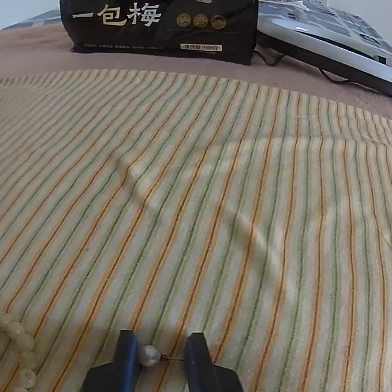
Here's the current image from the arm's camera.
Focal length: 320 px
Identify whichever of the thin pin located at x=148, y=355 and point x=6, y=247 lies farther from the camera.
point x=6, y=247

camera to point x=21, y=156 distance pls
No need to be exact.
19cm

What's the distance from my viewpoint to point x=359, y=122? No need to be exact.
26cm

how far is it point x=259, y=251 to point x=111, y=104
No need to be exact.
17cm

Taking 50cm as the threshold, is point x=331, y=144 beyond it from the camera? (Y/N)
N

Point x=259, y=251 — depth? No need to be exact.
15cm

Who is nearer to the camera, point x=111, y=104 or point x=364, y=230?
point x=364, y=230

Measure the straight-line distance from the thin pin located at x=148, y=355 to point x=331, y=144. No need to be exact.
19cm

